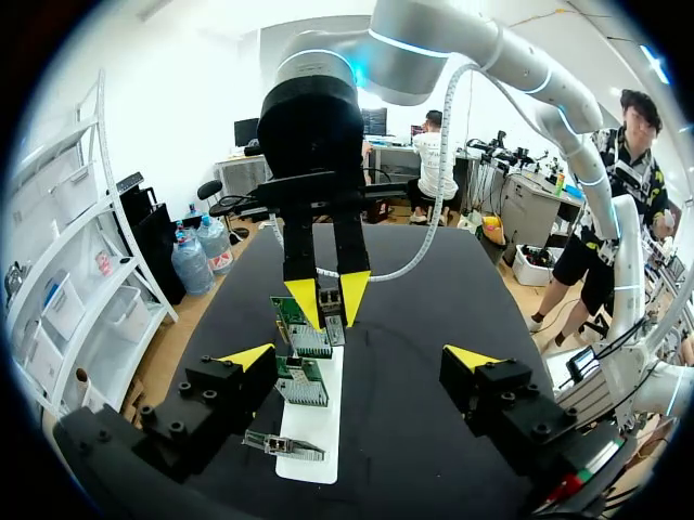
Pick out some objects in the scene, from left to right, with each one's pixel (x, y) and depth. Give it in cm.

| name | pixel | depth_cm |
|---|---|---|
| black stool | [214, 187] | 182.6 |
| computer monitor | [245, 131] | 221.4 |
| green circuit board | [299, 380] | 20.7 |
| green circuit board | [306, 341] | 29.3 |
| white plastic tray | [319, 427] | 25.0 |
| computer monitor | [375, 120] | 235.2 |
| white storage bin | [526, 274] | 147.4 |
| grey cabinet | [530, 208] | 141.8 |

